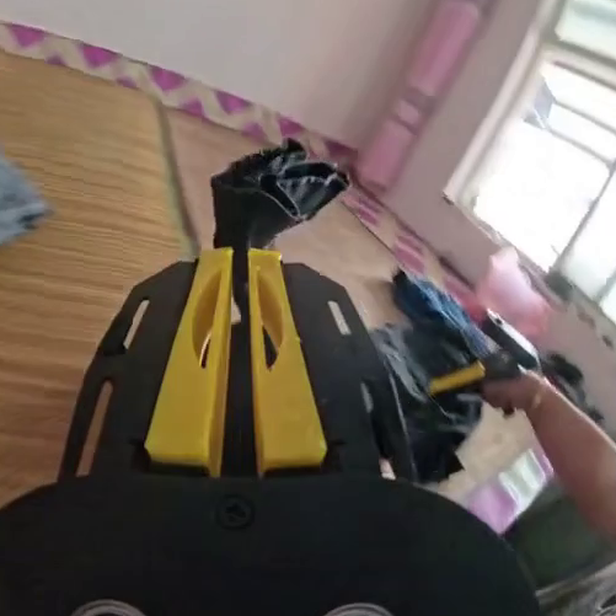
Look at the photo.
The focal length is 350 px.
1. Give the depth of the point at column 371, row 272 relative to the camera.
about 1.696 m
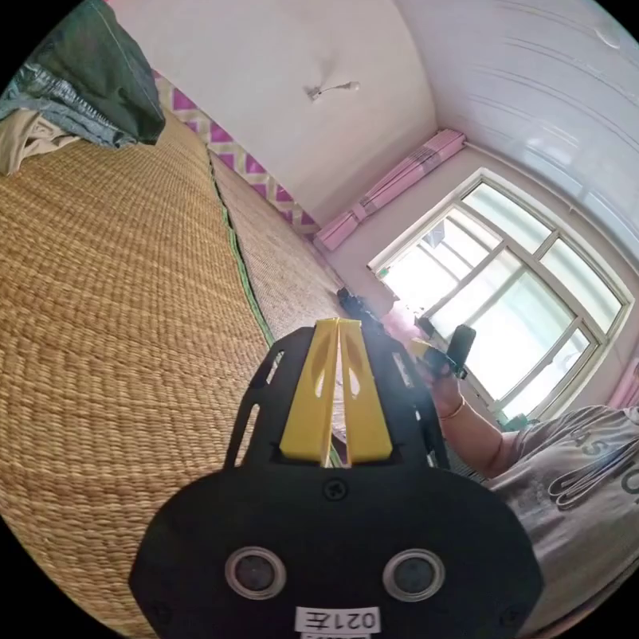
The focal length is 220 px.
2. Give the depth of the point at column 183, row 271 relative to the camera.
about 0.443 m
